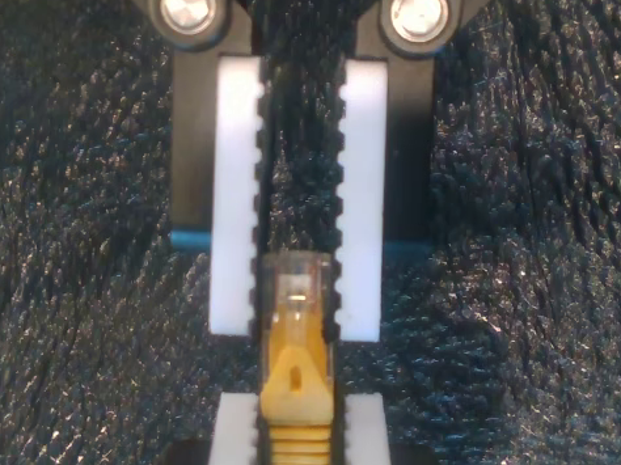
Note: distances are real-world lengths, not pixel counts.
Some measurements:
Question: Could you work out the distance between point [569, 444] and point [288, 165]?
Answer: 17.9 cm

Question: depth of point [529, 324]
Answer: 36.0 cm

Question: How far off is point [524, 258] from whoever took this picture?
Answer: 36.2 cm

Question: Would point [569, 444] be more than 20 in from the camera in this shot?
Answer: Nope

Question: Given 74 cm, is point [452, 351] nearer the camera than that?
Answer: Yep

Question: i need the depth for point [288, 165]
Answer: 38.1 cm

